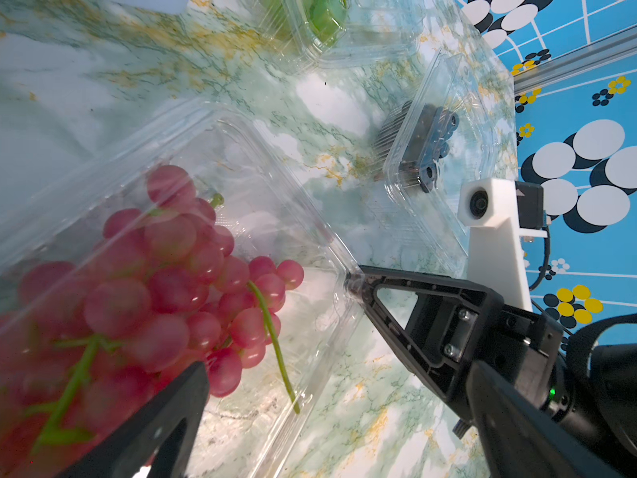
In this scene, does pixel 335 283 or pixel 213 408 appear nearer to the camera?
pixel 213 408

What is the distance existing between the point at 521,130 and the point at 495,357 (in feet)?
2.386

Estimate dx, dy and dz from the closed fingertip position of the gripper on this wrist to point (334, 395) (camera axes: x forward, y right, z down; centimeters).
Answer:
(13.3, 0.9, 7.7)

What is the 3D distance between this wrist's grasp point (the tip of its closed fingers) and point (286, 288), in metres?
0.093

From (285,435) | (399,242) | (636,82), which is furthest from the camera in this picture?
(636,82)

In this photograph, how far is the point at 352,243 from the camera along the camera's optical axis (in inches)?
9.79

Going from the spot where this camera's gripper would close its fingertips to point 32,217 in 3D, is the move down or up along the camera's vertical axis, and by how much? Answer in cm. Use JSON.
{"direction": "up", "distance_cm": 5.5}

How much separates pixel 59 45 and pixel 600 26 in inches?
32.13

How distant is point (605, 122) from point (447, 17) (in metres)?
0.447

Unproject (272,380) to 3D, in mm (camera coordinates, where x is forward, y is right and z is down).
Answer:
(196, -31, 93)

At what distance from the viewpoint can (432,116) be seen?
0.234 m

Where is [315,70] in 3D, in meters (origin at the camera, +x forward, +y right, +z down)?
(0.224, -0.002, -0.136)

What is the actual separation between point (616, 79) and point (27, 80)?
0.887 meters

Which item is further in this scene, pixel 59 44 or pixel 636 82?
pixel 636 82

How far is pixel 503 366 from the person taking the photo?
0.141m

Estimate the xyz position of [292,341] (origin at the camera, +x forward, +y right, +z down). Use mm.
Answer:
(207, -18, 71)

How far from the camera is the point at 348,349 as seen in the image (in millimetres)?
242

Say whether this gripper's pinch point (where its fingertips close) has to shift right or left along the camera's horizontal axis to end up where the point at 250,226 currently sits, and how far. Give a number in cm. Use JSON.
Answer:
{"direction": "left", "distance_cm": 5.1}

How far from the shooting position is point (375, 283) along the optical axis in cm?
17.9

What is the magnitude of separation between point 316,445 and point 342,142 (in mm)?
238

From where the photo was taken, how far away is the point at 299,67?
21.4 cm

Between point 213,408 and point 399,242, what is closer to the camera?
point 213,408

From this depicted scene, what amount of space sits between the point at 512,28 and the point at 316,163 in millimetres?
567

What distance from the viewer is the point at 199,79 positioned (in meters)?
0.166

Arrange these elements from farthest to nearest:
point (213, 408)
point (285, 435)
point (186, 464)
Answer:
point (285, 435) → point (213, 408) → point (186, 464)

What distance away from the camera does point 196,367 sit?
9.6cm

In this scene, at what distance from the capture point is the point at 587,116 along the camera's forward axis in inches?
21.53
